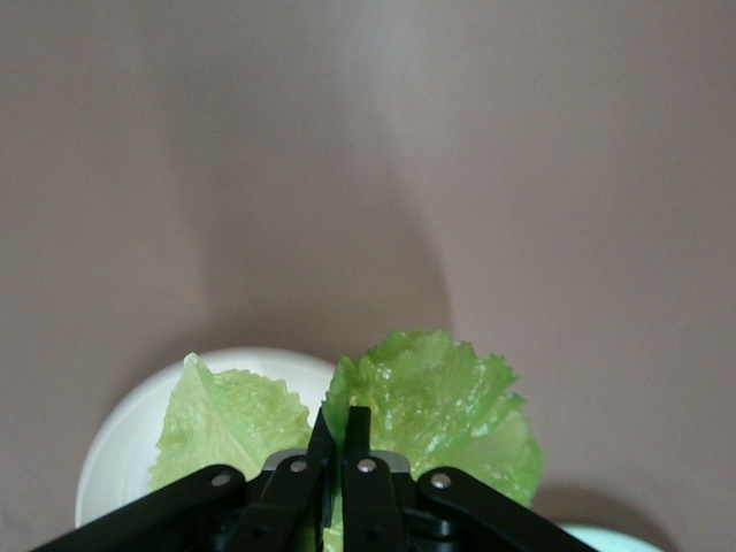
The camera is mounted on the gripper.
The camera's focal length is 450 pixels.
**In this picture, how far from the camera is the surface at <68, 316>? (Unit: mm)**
285 mm

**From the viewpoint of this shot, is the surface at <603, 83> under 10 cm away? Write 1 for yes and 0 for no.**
0

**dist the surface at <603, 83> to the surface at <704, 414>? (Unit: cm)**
21.3 cm

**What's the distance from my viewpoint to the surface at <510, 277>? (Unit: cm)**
27.3 cm

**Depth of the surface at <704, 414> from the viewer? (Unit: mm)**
276 mm

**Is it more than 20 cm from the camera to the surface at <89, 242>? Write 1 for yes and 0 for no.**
1

